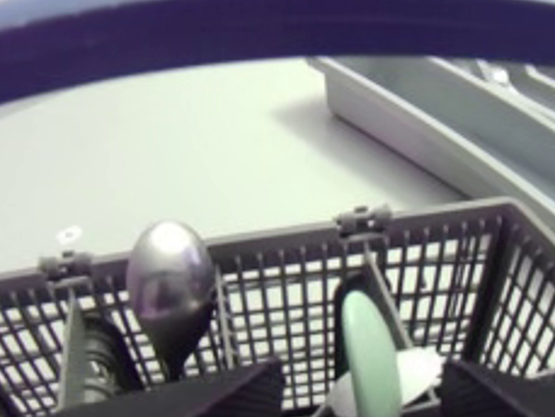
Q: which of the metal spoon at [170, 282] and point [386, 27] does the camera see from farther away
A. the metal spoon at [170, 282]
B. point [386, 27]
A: A. the metal spoon at [170, 282]
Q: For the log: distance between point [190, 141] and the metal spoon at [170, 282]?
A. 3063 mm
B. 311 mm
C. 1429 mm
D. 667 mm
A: B. 311 mm
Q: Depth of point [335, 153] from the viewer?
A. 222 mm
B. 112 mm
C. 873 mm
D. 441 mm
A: D. 441 mm
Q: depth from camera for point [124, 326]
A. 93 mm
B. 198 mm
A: B. 198 mm
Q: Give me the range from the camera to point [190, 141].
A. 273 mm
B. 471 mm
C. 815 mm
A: B. 471 mm
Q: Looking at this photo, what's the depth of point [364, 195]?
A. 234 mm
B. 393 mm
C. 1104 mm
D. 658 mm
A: B. 393 mm
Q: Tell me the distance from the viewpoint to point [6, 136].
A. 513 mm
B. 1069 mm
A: A. 513 mm
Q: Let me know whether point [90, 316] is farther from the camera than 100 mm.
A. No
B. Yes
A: B. Yes
